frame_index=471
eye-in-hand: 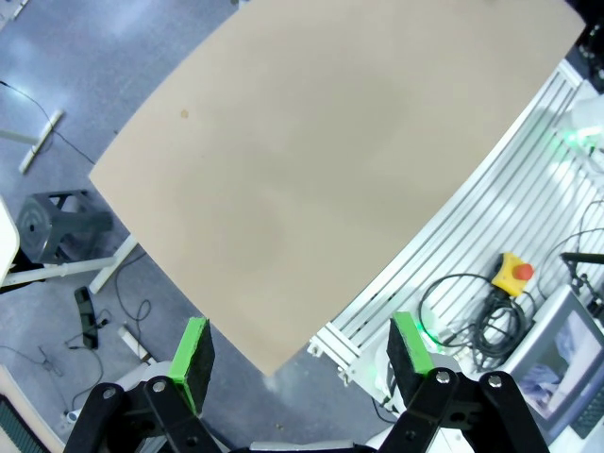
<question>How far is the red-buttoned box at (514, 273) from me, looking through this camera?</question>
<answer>0.652 m</answer>
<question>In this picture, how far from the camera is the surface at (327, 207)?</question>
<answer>0.626 m</answer>
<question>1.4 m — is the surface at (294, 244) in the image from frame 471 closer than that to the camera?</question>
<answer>yes</answer>
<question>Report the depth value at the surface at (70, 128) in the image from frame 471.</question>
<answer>1.652 m</answer>
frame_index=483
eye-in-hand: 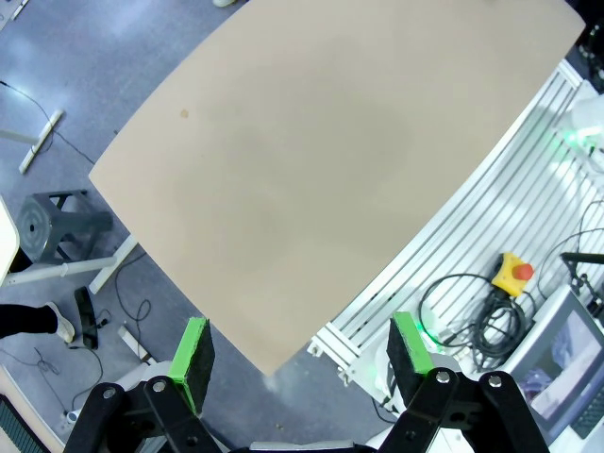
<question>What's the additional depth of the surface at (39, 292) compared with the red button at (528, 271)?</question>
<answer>1.071 m</answer>
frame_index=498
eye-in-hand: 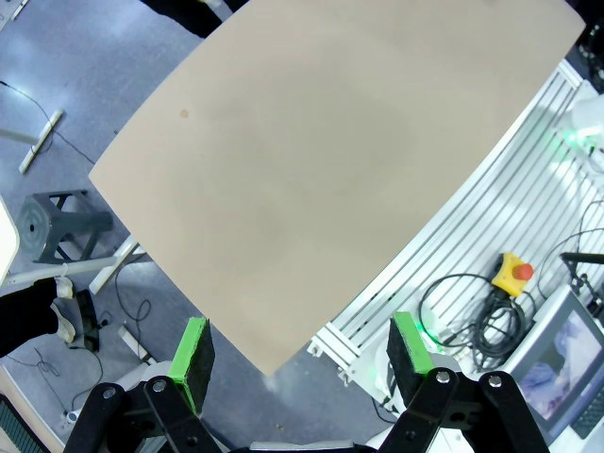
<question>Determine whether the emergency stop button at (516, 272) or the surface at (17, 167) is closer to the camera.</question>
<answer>the emergency stop button at (516, 272)</answer>
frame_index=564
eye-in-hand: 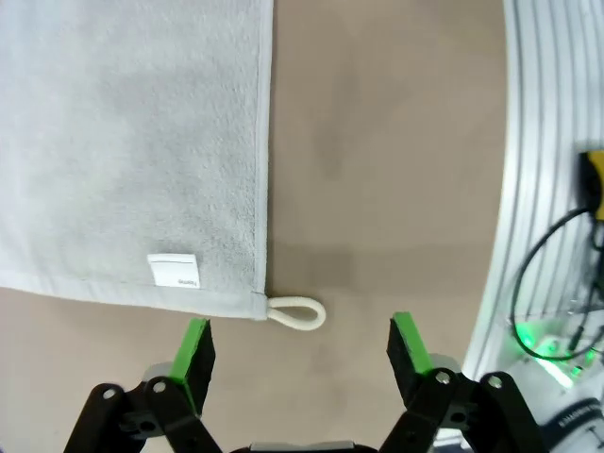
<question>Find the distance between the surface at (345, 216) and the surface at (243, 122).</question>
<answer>0.079 m</answer>
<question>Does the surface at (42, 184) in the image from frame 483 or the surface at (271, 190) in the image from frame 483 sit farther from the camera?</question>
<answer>the surface at (42, 184) in the image from frame 483</answer>
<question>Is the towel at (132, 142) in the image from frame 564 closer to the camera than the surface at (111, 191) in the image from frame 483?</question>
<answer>yes</answer>
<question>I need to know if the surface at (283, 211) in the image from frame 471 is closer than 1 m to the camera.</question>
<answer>yes</answer>
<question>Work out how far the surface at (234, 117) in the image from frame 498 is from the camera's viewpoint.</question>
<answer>0.641 m</answer>
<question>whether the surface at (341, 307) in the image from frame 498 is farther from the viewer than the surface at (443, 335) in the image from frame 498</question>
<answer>no</answer>
